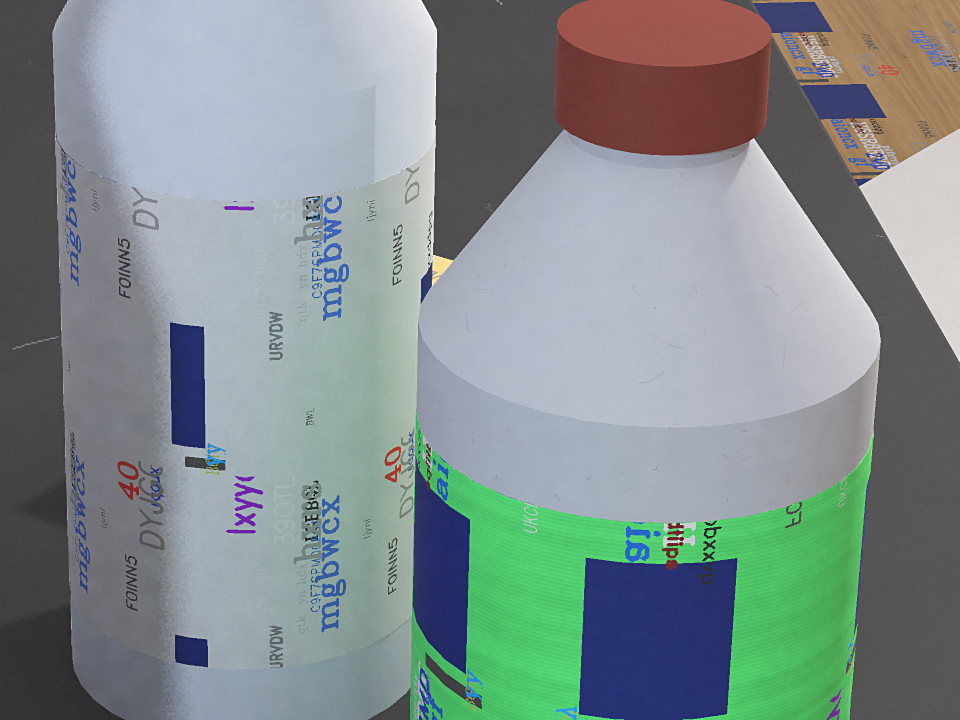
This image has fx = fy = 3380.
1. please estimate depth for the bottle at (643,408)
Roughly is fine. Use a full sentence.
The bottle at (643,408) is at a depth of 46 centimetres.
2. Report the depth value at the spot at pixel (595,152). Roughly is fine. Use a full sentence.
Relative to the camera, the spot at pixel (595,152) sits at a depth of 47 centimetres.
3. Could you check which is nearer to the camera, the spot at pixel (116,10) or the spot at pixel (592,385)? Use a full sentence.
Between the spot at pixel (116,10) and the spot at pixel (592,385), the lens is nearest to the spot at pixel (592,385).
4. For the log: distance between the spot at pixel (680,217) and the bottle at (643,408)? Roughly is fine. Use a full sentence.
The actual distance between the spot at pixel (680,217) and the bottle at (643,408) is close to 3 centimetres.
